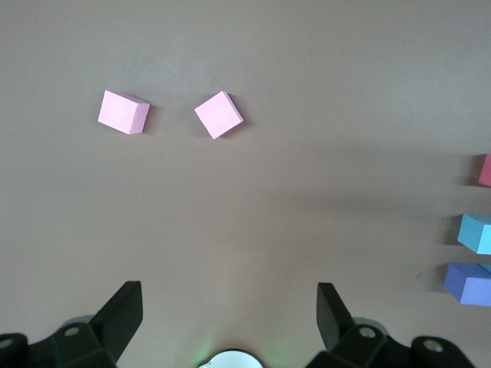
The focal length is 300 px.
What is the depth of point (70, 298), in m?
0.725
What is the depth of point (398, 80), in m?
0.551
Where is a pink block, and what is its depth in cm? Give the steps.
Position in the image: (219, 115)
Edges: (209, 99), (228, 130)
Size in pixels = sqrt((228 - 209)**2 + (130 - 99)**2) = 36 px
Actual size ~ 6.3 cm
Depth = focal length * actual size / size in pixels = 300 * 6.3 / 36 = 52.5 cm
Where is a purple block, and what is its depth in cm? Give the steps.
Position in the image: (468, 280)
Edges: (466, 304), (470, 263)
Size in pixels = sqrt((470 - 466)**2 + (304 - 263)**2) = 41 px
Actual size ~ 8.4 cm
Depth = focal length * actual size / size in pixels = 300 * 8.4 / 41 = 61.5 cm
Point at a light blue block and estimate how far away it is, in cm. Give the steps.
Position in the image: (474, 234)
Edges: (474, 215), (474, 251)
Size in pixels = 251 - 215 = 36 px
Actual size ~ 7.3 cm
Depth = focal length * actual size / size in pixels = 300 * 7.3 / 36 = 60.8 cm
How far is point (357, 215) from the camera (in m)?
0.622
